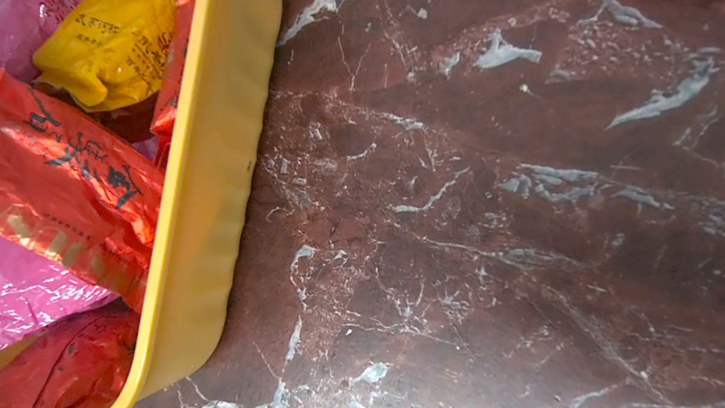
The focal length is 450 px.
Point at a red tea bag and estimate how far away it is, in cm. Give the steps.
Pixel: (15, 162)
Edges: (17, 242), (83, 115)
Apparent size = √((83 − 17)² + (242 − 115)²) = 143 px
Actual size ≈ 5.3 cm
Distance from the camera = focal length × actual size ÷ apparent size = 450 × 5.3 ÷ 143 = 16.7 cm
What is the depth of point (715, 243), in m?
0.158
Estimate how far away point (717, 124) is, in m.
0.158
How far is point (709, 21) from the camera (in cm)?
15.9
